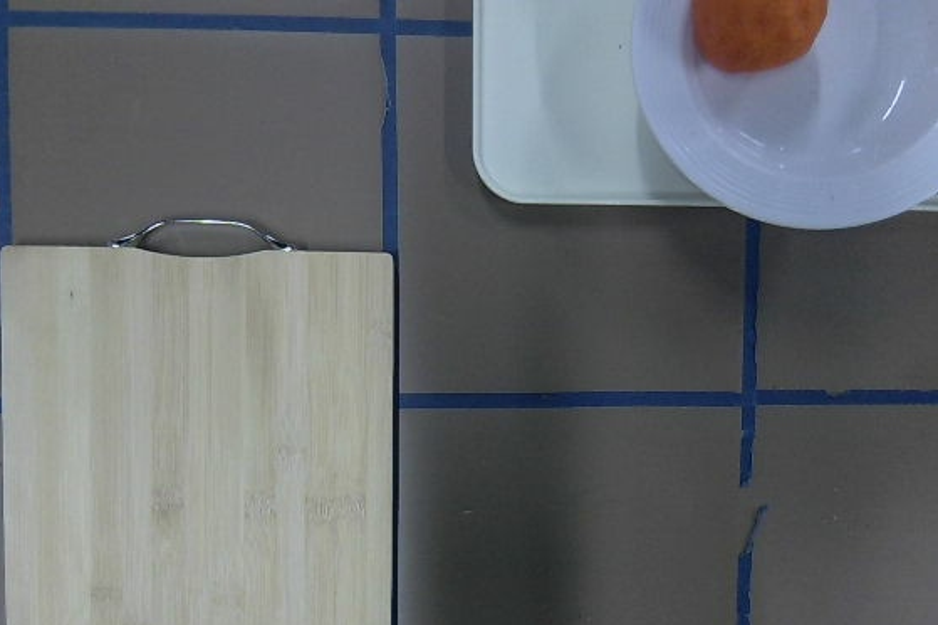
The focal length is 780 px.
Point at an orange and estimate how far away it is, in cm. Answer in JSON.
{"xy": [744, 34], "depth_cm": 46.1}
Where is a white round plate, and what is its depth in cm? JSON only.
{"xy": [844, 135], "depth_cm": 51.5}
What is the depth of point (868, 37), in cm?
51.3
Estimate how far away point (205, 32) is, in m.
0.487
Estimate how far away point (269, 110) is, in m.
0.492
